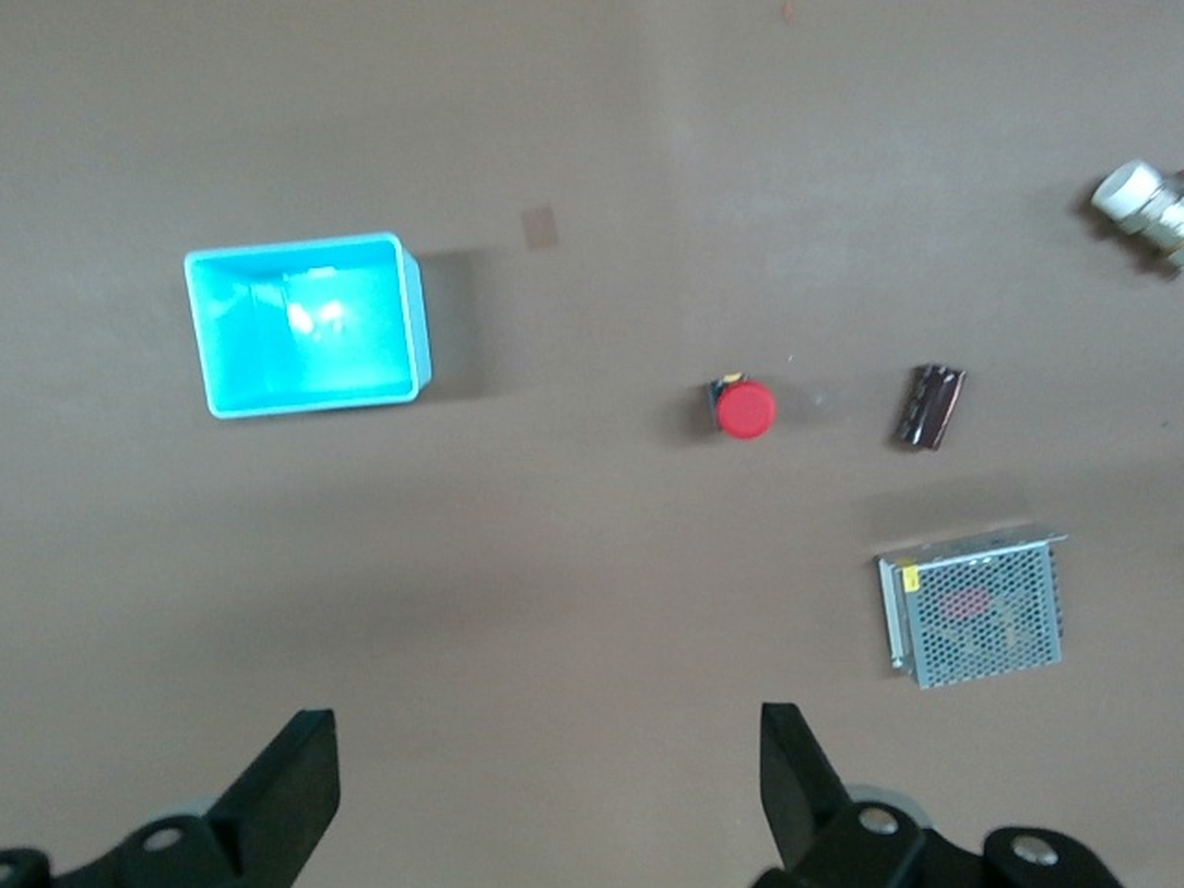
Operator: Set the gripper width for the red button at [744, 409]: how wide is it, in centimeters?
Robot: About 3.9cm
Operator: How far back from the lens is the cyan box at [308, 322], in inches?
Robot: About 21.3in
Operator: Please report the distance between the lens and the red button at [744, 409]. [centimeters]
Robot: About 47.2cm
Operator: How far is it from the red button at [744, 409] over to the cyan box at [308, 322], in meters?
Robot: About 0.331m
